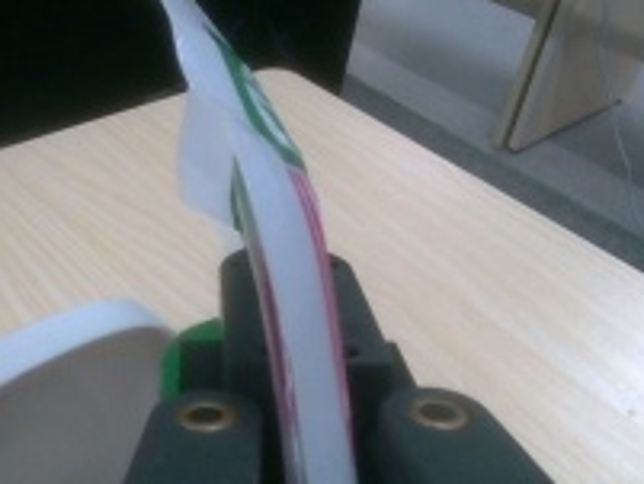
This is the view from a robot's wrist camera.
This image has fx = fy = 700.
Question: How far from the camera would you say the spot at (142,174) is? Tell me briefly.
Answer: Around 483 millimeters.

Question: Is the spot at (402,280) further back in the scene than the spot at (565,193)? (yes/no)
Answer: no

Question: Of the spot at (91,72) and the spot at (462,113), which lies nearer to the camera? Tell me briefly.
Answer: The spot at (91,72), by the look of it.

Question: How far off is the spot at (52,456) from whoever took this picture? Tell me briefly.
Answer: About 147 millimeters.

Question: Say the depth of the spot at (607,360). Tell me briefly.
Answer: It's about 416 millimeters away.

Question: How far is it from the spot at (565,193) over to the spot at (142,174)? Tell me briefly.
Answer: Just about 1496 millimeters.

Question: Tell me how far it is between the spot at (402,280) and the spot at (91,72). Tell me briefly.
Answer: It's about 853 millimeters.

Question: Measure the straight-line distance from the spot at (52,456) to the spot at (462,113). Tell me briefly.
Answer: Approximately 1993 millimeters.

